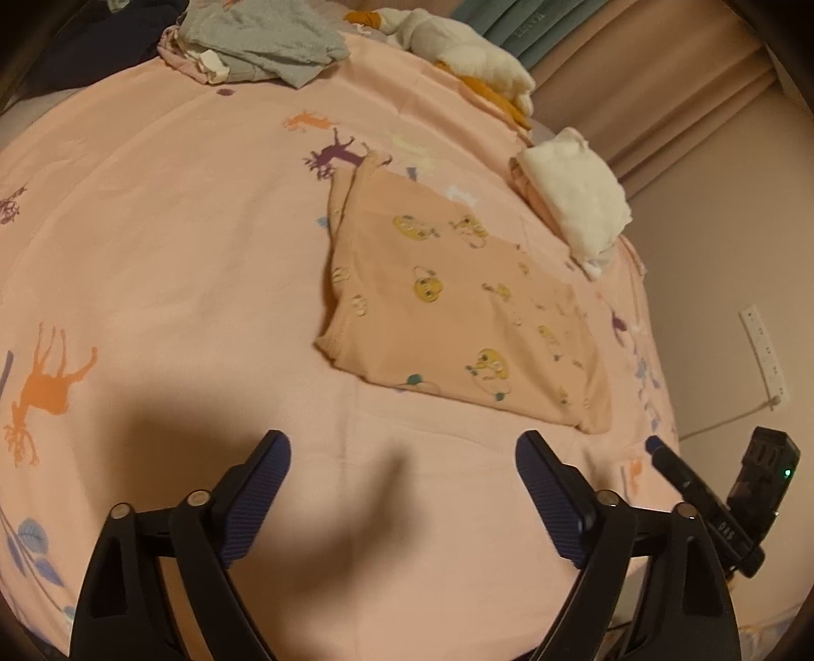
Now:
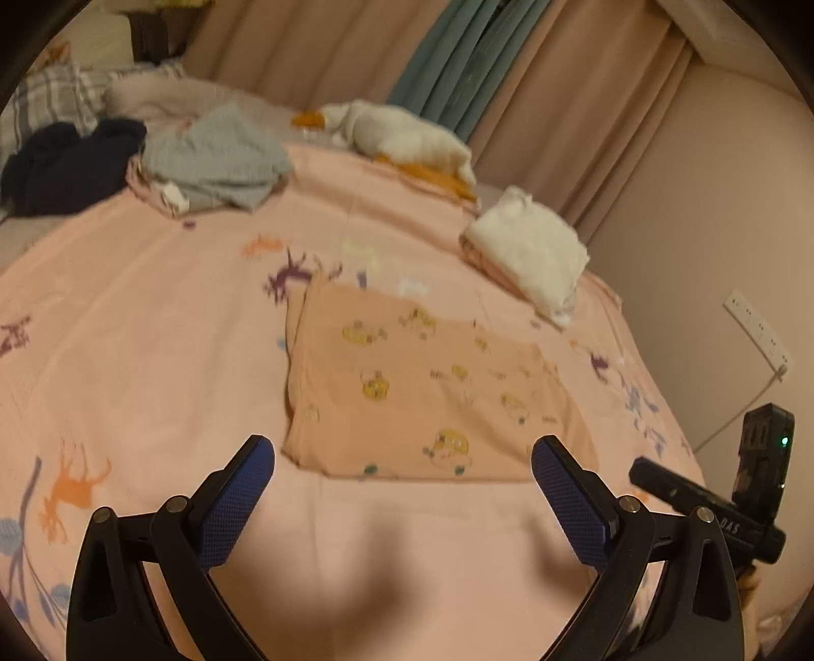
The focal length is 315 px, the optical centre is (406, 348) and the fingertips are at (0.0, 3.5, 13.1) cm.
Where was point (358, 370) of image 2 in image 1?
[410, 264]
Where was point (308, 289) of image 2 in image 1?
[357, 169]
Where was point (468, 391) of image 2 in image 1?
[515, 312]
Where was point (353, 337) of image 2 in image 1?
[404, 229]
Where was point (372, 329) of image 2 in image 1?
[424, 225]
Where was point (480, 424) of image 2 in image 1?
[521, 350]
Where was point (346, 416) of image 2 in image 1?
[393, 314]
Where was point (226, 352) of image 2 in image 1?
[257, 222]
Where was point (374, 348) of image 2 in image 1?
[427, 245]
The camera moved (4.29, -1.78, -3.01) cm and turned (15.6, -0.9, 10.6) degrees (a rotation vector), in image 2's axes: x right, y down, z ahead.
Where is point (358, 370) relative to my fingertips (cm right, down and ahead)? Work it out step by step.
Same point in image 1: (410, 264)
Lens distortion: small
Corrected for the turn = (410, 264) rotated by (-15.6, 0.9, -10.6) degrees = (408, 351)
Parallax in x = 408 - 358 = 50 px
Pixels from centre = 408 - 406 = 2 px
Depth = (focal length · move right - pixels from centre · move ahead) / parallax = (315 · 4.29 - 2 · (-3.01)) / 50 = (1351.35 - (-6.02)) / 50 = 1357.37 / 50 = 27.1 cm
Right of the camera = (x - centre x) · depth / focal length = (358 - 406) · 27.1 / 315 = -4.1 cm
Down from the camera = (y - centre y) · depth / focal length = (370 - 348) · 27.1 / 315 = 1.9 cm
Offset = (right, down, depth) - fingertips = (-4.1, 1.9, 27.1) - (0.0, 3.5, 13.1) = (-4.1, -1.6, 14.0) cm
If I closed now, would that point be between the fingertips? no
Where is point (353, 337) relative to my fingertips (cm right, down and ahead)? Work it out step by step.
Same point in image 1: (404, 229)
Lens distortion: small
Corrected for the turn = (404, 229) rotated by (-15.6, 0.9, -10.6) degrees = (396, 321)
Parallax in x = 396 - 353 = 43 px
Pixels from centre = 396 - 406 = -10 px
Depth = (focal length · move right - pixels from centre · move ahead) / parallax = (315 · 4.29 - (-10) · (-3.01)) / 43 = (1351.35 - 30.1) / 43 = 1321.25 / 43 = 30.7 cm
Right of the camera = (x - centre x) · depth / focal length = (353 - 406) · 30.7 / 315 = -5.2 cm
Down from the camera = (y - centre y) · depth / focal length = (337 - 348) · 30.7 / 315 = -1.1 cm
Offset = (right, down, depth) - fingertips = (-5.2, -1.1, 30.7) - (0.0, 3.5, 13.1) = (-5.2, -4.6, 17.6) cm
If I closed now, would that point be between the fingertips? no
